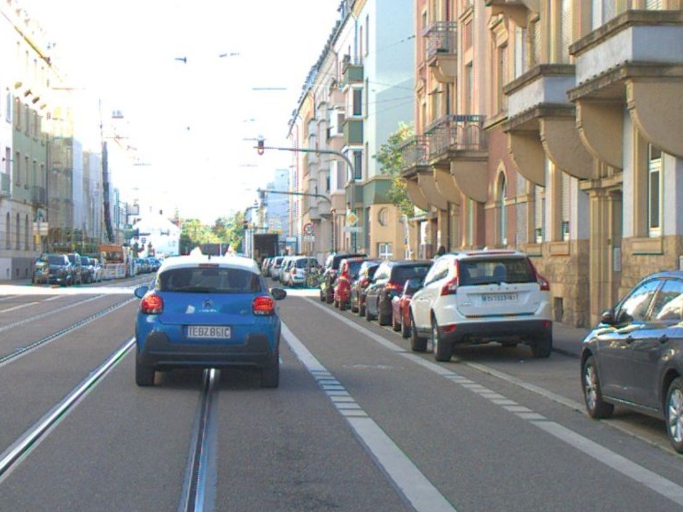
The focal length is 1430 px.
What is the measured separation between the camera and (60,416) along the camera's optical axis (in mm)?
13706

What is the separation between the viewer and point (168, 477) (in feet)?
32.4

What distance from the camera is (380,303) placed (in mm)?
34418

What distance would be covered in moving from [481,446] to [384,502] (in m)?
3.07

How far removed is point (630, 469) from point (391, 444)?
2015 millimetres

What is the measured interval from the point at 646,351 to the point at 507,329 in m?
9.48

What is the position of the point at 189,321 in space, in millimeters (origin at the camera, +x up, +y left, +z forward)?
(-700, 1694, 15821)

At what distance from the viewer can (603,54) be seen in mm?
24836

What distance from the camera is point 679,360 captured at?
12.0 meters

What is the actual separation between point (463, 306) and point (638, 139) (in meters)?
5.69

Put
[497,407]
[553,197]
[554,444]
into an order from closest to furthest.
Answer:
1. [554,444]
2. [497,407]
3. [553,197]

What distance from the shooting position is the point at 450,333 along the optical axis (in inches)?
870

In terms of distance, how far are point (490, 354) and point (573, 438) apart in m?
10.7

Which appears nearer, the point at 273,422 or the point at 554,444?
the point at 554,444

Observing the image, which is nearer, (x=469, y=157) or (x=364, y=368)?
(x=364, y=368)

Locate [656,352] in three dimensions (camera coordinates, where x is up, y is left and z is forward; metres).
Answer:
(-0.80, -2.74, 12.63)

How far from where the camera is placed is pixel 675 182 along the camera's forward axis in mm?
23603

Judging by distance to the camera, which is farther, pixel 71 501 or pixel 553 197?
pixel 553 197

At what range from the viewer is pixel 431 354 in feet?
79.1

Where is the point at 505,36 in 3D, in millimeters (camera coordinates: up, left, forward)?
(5719, -4462, 39360)

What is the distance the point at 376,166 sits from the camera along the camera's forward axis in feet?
236

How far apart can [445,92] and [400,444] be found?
37299 mm

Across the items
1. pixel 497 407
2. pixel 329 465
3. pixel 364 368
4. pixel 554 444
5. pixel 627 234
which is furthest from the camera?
pixel 627 234
